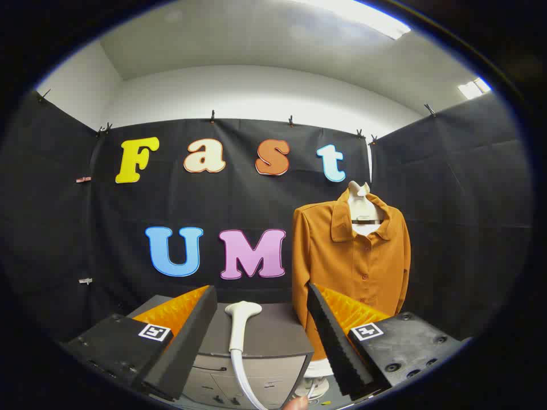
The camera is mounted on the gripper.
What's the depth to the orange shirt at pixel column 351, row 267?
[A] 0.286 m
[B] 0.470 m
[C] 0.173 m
[B]
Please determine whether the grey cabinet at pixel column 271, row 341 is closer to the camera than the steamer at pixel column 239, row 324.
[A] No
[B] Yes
[B]
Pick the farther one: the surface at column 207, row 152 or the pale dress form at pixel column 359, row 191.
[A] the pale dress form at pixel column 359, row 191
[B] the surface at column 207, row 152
[B]
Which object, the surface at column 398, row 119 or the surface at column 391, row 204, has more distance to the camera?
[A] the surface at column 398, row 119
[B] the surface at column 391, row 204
[A]
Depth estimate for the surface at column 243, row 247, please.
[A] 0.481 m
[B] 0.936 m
[B]
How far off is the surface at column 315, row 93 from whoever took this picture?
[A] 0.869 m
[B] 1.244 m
[B]
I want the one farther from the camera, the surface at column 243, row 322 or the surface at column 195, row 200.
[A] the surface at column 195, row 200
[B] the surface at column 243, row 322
[A]
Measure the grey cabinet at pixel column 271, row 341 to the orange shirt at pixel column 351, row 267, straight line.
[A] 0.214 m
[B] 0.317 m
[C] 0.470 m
[B]
